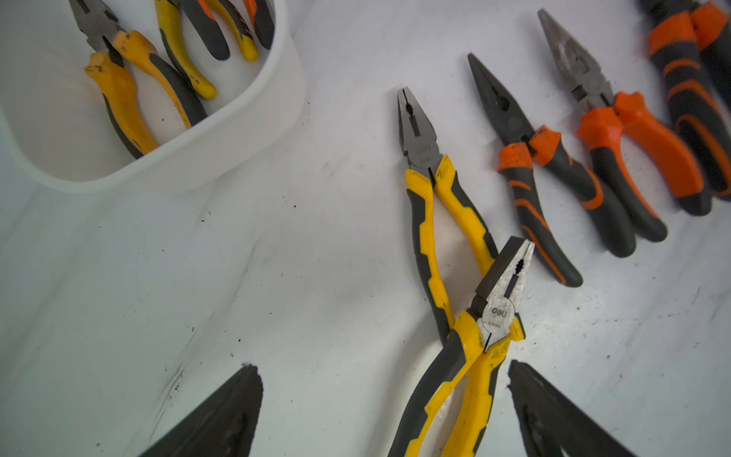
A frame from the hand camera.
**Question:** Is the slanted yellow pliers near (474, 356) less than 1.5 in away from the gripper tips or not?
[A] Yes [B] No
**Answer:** [B]

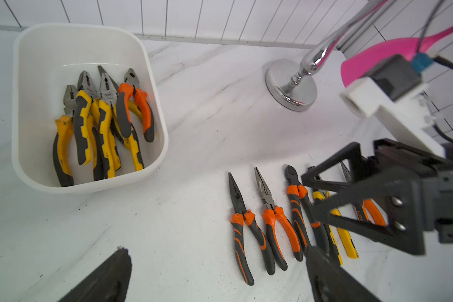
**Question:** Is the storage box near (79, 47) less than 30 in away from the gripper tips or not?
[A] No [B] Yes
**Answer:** [B]

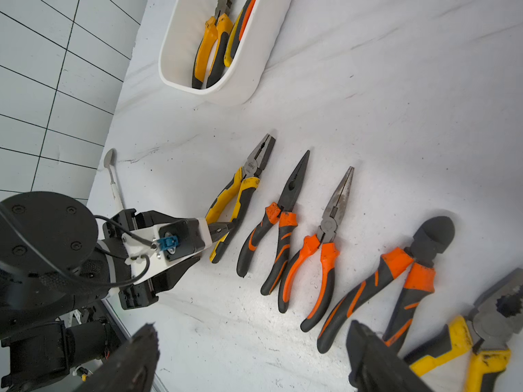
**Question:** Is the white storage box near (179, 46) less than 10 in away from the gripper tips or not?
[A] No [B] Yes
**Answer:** [A]

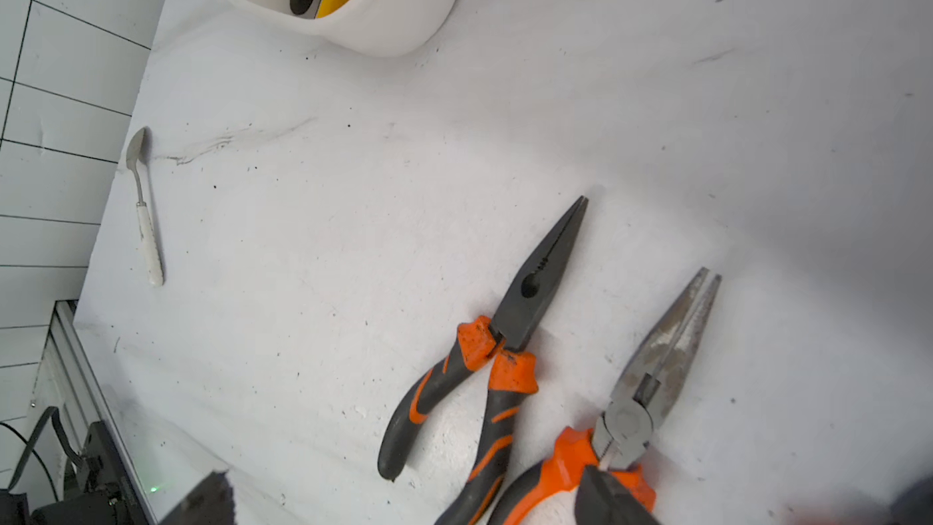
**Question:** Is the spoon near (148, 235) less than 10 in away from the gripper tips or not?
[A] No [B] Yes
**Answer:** [A]

